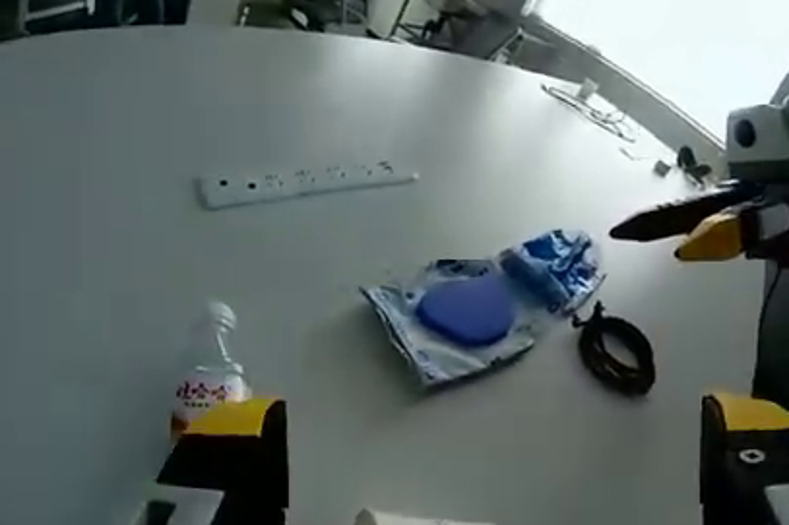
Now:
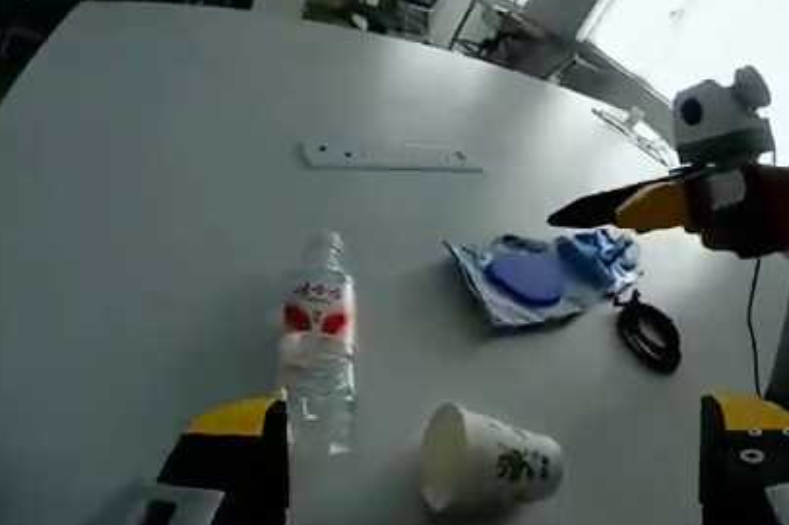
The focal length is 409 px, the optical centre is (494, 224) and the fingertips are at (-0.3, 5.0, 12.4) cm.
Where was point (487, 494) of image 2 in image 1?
out of view
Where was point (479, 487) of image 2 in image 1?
out of view
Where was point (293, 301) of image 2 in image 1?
[175, 407]
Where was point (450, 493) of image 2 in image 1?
out of view
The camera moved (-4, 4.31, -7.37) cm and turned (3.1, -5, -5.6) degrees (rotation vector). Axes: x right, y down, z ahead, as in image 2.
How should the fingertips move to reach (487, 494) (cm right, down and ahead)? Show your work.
In image 1: out of view, so can't triangulate
Depth by eye ≈ 20.7 cm
Right of the camera ≈ -0.4 cm
Down from the camera ≈ 16.3 cm
Offset = (right, down, depth) - fingertips = (-0.4, 16.3, 20.7) - (-0.3, 5.0, 12.4) = (-0.1, 11.3, 8.3) cm
Between the fingers? no
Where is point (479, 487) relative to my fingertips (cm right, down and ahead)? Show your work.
In image 1: out of view, so can't triangulate
Depth by eye ≈ 20.5 cm
Right of the camera ≈ -0.9 cm
Down from the camera ≈ 15.5 cm
Offset = (right, down, depth) - fingertips = (-0.9, 15.5, 20.5) - (-0.3, 5.0, 12.4) = (-0.6, 10.5, 8.1) cm
Between the fingers? no
